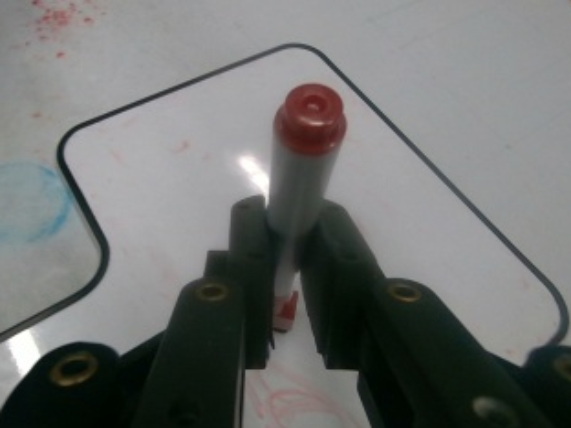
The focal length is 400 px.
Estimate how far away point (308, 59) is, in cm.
23.6
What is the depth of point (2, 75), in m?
0.214
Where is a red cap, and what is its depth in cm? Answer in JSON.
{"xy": [310, 121], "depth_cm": 6.7}
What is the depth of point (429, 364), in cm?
5.5
